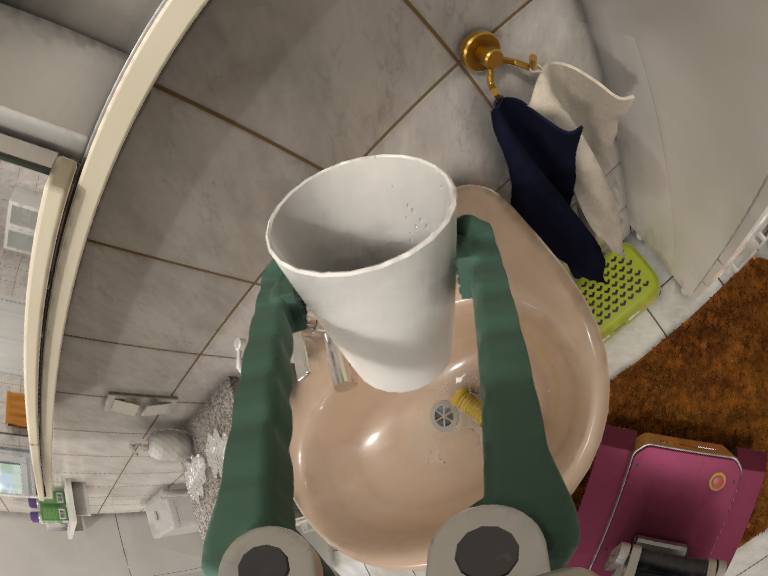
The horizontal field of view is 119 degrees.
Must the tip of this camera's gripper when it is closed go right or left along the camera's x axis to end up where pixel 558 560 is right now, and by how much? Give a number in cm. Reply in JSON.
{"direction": "right", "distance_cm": 3.1}

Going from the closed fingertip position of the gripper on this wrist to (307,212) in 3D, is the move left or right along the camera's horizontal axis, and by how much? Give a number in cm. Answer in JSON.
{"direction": "left", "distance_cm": 3.1}

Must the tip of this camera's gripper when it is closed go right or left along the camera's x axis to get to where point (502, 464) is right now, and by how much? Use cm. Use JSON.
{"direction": "right", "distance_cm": 2.4}

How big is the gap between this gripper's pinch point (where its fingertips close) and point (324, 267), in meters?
0.026

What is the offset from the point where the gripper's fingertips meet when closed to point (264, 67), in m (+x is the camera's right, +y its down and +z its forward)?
(-0.107, -0.188, 0.113)

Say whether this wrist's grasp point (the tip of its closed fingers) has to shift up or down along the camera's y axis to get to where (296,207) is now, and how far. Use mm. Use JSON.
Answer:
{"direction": "up", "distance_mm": 20}

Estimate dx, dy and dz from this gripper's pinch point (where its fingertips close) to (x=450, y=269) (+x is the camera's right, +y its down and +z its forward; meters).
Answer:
(0.027, 0.007, -0.039)

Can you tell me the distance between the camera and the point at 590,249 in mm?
690

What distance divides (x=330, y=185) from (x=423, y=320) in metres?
0.073

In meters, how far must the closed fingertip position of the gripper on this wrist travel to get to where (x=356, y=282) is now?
0.063

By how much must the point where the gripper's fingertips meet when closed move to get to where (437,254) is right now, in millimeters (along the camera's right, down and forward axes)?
(20, 3, -55)

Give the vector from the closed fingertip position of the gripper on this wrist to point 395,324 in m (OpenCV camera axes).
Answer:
(0.007, 0.027, -0.041)

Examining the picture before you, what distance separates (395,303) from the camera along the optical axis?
12.2 cm

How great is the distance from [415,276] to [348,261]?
7.6cm

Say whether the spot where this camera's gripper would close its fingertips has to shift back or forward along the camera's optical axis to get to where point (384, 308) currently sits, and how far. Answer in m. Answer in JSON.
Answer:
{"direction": "back", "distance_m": 0.050}

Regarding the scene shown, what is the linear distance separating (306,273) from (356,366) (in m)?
0.073

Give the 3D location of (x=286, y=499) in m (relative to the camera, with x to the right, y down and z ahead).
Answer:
(-0.021, 0.045, 0.069)

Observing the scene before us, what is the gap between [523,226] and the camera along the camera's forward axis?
432mm

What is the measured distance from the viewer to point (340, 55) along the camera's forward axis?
30.7 cm

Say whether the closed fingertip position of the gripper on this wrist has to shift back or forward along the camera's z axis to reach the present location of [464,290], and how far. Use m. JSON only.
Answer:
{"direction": "back", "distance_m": 0.033}
